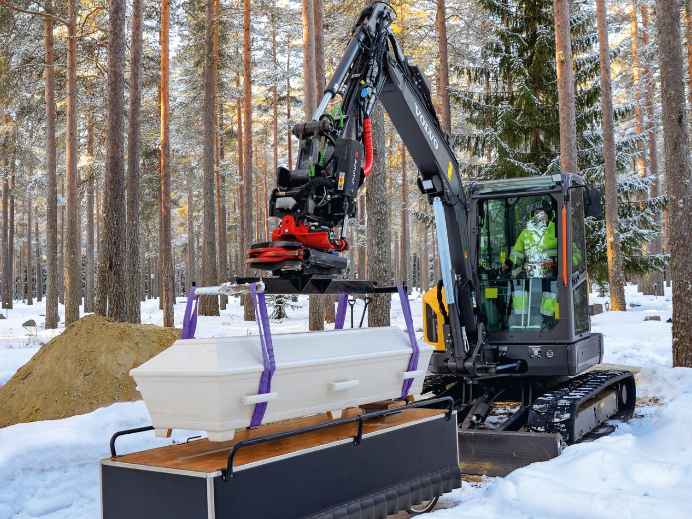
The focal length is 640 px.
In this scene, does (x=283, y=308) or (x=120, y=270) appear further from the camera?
(x=283, y=308)

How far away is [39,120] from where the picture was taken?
69.8ft

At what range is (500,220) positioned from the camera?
794cm

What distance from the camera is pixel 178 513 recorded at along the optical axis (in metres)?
3.26

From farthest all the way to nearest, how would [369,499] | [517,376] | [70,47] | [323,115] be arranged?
1. [70,47]
2. [517,376]
3. [323,115]
4. [369,499]

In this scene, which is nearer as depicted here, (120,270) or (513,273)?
(513,273)

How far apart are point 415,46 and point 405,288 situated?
1863 cm

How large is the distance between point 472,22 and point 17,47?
13.9 metres

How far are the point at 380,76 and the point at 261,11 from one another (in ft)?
54.3

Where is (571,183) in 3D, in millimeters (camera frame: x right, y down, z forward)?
(2613, -882, 7601)

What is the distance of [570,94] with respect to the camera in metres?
15.0

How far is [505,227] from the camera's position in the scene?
7919mm

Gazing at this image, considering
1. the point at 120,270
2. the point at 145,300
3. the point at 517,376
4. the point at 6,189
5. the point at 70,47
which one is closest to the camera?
the point at 517,376

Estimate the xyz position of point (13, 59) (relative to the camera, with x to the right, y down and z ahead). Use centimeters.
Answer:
(-1049, -631, 1974)

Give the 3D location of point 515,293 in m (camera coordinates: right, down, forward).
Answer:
(1.99, 0.41, 7.70)

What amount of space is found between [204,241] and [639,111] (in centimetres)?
2111

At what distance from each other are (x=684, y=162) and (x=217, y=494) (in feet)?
28.6

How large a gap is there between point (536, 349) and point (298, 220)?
4.32 meters

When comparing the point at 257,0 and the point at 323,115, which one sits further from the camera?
the point at 257,0

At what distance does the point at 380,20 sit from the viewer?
5961mm

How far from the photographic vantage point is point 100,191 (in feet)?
114

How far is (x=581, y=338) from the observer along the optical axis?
761 centimetres

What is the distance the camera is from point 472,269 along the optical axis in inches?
304
